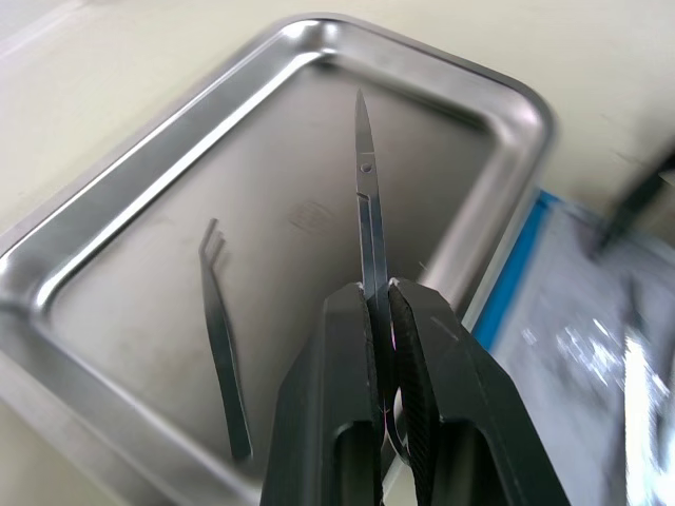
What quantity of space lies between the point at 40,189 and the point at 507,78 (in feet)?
1.021

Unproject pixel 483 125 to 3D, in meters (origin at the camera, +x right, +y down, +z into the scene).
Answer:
(0.099, -0.085, 0.278)

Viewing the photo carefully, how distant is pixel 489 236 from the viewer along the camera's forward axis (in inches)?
9.20

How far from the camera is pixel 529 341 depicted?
209mm

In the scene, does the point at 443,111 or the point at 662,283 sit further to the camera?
the point at 443,111

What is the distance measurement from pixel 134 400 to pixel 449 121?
0.250 m

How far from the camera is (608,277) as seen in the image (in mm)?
226

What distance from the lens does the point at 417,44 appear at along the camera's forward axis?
0.282 m

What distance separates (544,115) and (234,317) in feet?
0.736

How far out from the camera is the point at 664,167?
8.27 inches

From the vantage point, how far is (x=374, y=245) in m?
0.102

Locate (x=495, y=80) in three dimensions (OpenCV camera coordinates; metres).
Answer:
(0.102, -0.111, 0.266)

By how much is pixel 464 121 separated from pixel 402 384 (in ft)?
0.803

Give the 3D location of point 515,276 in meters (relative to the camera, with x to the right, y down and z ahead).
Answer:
(0.096, 0.013, 0.223)

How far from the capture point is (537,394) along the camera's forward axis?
7.68 inches

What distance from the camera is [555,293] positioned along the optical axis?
0.726ft

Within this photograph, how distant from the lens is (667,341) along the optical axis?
0.208 meters

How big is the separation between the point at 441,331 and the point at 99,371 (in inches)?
7.51

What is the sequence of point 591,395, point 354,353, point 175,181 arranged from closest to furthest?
point 354,353 → point 591,395 → point 175,181

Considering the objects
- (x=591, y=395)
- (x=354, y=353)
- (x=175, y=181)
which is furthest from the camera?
(x=175, y=181)

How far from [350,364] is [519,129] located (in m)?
0.253

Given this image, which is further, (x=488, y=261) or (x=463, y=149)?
(x=463, y=149)

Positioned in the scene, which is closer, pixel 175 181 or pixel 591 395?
pixel 591 395
